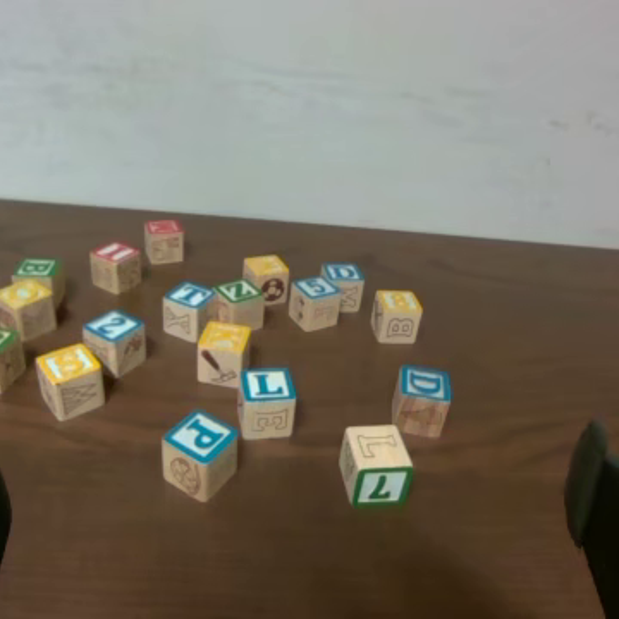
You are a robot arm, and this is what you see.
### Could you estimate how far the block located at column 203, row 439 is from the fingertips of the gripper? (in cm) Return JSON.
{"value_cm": 19.8}

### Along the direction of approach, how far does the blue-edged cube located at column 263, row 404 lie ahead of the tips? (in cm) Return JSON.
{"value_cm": 19.5}

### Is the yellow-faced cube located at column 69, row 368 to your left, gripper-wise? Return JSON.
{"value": true}

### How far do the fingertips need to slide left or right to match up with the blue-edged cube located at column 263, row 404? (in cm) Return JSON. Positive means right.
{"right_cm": -1.2}

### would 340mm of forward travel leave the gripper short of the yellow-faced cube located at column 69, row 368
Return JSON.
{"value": false}

